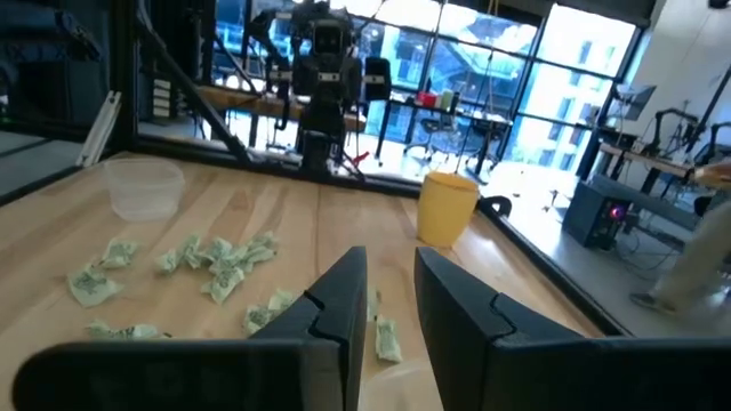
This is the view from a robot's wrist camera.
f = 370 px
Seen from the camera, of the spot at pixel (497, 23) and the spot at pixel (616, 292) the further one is the spot at pixel (497, 23).
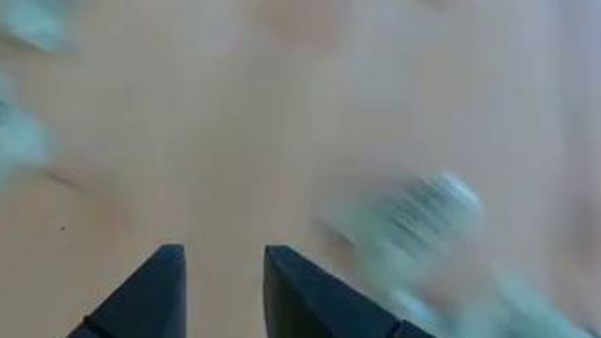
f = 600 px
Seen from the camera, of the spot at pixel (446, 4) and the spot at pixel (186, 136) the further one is the spot at pixel (446, 4).
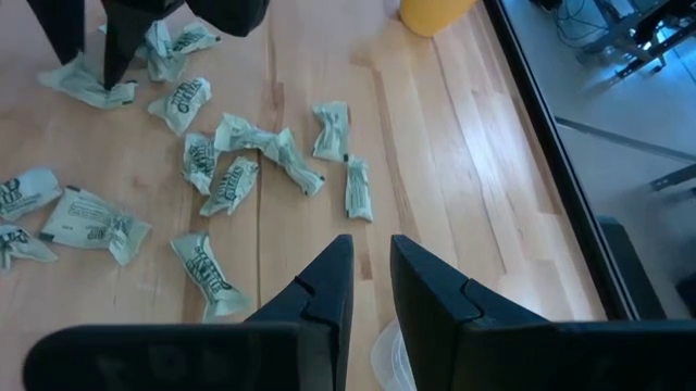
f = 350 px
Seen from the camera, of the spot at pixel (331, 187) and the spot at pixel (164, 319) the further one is the spot at pixel (331, 187).
